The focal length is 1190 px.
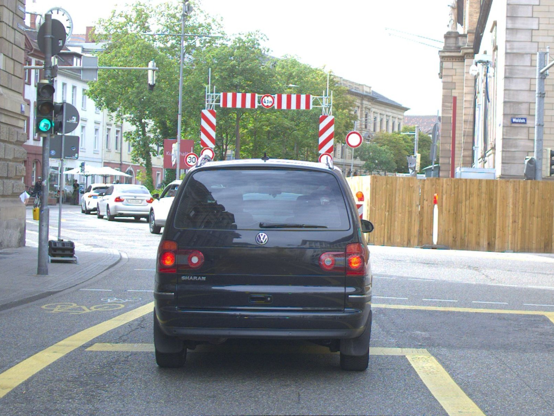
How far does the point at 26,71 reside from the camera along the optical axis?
88.1 feet

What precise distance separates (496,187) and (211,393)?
990 inches

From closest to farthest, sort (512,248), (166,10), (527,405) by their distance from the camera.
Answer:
(527,405) → (512,248) → (166,10)

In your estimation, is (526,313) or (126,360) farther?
(526,313)

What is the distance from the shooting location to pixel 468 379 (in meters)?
9.57

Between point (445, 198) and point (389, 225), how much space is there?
6.41ft

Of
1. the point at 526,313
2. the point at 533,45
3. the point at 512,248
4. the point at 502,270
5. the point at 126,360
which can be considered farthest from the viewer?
the point at 533,45

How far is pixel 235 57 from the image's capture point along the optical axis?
67.1 m

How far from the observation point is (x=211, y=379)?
30.5ft

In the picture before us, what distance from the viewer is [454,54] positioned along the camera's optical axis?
6796 cm

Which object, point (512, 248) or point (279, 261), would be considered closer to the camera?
point (279, 261)

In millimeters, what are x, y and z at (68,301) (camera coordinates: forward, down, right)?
(15406, 1195, -2706)

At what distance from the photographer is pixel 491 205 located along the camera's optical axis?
108ft

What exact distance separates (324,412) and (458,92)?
201ft

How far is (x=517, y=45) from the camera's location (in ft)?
124

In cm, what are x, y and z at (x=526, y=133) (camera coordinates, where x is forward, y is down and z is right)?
(3783, -235, 797)

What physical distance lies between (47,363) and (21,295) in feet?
18.2

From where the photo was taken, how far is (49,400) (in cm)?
832

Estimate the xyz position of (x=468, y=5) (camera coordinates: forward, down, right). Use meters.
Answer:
(68.20, -11.57, 11.07)

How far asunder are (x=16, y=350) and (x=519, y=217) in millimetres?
23930

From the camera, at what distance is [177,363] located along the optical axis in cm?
937

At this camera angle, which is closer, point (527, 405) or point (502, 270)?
point (527, 405)

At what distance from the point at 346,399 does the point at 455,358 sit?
242cm
